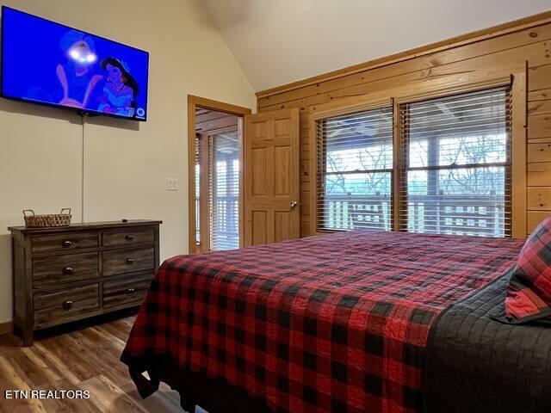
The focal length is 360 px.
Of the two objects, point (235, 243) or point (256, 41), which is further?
point (235, 243)

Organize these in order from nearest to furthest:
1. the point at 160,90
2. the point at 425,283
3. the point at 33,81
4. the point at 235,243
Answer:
1. the point at 425,283
2. the point at 33,81
3. the point at 160,90
4. the point at 235,243

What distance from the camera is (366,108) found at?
3.70 m

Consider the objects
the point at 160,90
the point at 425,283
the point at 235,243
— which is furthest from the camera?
the point at 235,243

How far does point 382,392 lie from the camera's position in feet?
2.89

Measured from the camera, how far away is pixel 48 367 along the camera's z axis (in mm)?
2115

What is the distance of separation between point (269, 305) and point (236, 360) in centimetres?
26

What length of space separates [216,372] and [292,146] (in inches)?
123

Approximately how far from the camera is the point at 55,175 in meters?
2.91

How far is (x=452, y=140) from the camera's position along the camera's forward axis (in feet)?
10.5

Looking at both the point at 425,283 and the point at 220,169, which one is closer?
the point at 425,283

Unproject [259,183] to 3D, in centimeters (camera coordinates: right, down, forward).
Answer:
(-20, -28, 443)

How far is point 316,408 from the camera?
1.01m

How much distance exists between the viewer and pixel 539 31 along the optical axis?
2.80m

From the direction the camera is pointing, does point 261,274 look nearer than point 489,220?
Yes

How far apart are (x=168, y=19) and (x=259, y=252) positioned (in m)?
3.05

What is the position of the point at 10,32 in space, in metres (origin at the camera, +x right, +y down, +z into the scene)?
(-1.86, -1.23, 2.54)

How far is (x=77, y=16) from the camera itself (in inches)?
120

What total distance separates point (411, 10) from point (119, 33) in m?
2.63

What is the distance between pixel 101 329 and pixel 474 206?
3188 millimetres

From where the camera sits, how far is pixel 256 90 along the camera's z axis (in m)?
4.68

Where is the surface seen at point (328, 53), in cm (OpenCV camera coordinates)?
(57, -164, 387)

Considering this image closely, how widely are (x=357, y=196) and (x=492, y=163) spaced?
1.27 meters
